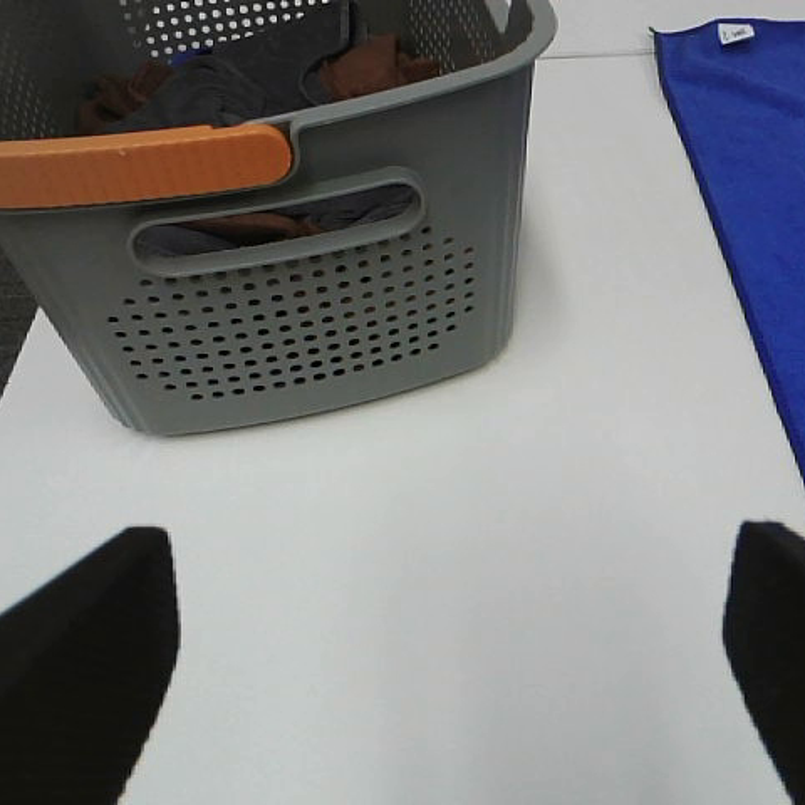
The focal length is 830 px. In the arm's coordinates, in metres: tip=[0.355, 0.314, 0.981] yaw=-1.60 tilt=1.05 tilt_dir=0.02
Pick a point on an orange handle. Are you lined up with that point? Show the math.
Orange handle: pixel (101, 166)
Spot straight below the gripper: below the image
Error right in the image ≈ -0.130 m
Error up in the image ≈ 0.192 m
Image right, in the arm's axes = (cos(yaw), sin(yaw)) = (cos(-1.60), sin(-1.60)) = (-0.029, -1.000)
Image up, in the arm's axes = (-sin(yaw), cos(yaw)) = (1.000, -0.029)
Move = error right × image right + error up × image up = -0.130 × (-0.029, -1.000) + 0.192 × (1.000, -0.029) = (0.196, 0.124) m
New position = tip + move = (0.355, 0.314) + (0.196, 0.124) = (0.551, 0.438) m
Length of the move = √(0.196² + 0.124²) = 0.232 m
Lined up (within 0.02 m)? 0.232 ≥ 0.02, so no
